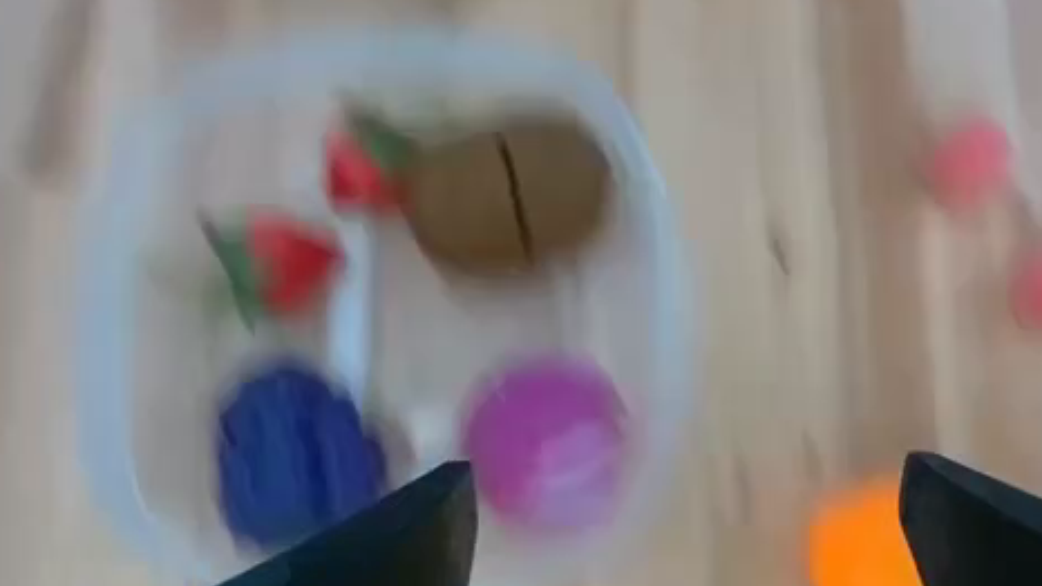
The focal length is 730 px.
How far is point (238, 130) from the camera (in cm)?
25.8
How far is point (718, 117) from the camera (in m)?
0.28
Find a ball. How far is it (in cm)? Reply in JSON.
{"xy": [546, 423], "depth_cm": 20.2}
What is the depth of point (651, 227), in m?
0.27
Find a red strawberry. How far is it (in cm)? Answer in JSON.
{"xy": [282, 258], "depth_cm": 22.6}
